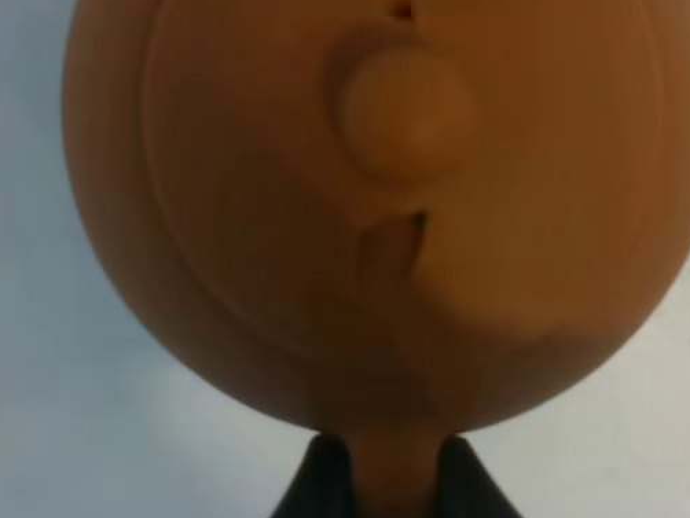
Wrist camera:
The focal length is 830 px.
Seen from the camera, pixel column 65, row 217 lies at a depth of 0.19m.
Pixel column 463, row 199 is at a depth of 0.08m.
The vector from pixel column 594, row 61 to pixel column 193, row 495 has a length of 0.16m.
